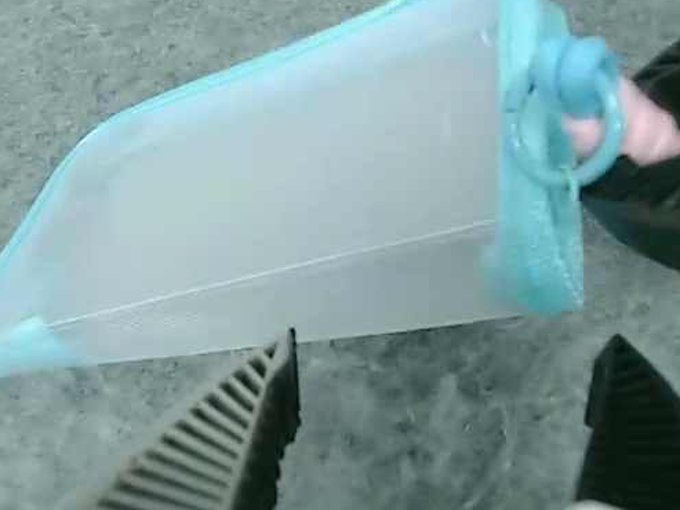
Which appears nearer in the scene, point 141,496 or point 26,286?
point 141,496

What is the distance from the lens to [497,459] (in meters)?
0.212

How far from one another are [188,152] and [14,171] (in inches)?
3.73

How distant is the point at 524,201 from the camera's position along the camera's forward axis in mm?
121

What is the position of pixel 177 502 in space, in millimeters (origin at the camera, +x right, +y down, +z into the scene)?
(-21, 32, 83)

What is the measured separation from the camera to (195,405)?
101 millimetres

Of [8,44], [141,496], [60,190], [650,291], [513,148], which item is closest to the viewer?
[141,496]

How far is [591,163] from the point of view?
108mm

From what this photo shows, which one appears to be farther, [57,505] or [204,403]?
[57,505]

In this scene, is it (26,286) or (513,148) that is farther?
(26,286)

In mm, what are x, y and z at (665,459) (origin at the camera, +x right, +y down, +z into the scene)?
(45, 28, 85)

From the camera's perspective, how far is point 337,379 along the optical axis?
0.230 meters

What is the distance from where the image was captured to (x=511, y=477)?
20.8cm

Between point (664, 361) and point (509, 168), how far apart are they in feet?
0.461

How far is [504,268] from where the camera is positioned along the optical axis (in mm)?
129

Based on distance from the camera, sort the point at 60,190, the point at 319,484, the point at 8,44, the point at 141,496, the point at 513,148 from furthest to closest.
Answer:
1. the point at 8,44
2. the point at 60,190
3. the point at 319,484
4. the point at 513,148
5. the point at 141,496

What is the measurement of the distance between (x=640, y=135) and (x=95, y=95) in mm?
274

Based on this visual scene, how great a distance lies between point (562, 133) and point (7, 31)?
0.332 meters

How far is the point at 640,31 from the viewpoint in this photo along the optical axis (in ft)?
0.986

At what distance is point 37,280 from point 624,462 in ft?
0.766

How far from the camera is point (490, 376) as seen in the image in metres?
0.225

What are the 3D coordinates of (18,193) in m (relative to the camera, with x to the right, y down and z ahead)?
(-0.145, -0.028, 0.286)
